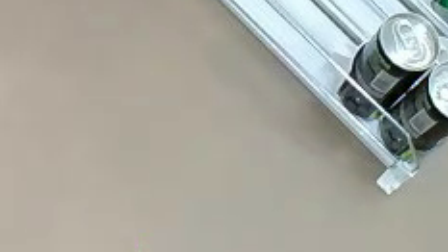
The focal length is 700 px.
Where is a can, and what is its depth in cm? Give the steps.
Pixel: (404, 49)
Edges: (365, 42), (409, 86)
Size in pixels = √((409 − 365)² + (86 − 42)²) = 62 px
True size ≈ 4.9 cm
Depth = focal length × true size ÷ size in pixels = 700 × 4.9 ÷ 62 = 55.3 cm
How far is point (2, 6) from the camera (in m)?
0.597
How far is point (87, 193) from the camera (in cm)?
55.4
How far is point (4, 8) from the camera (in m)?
0.596
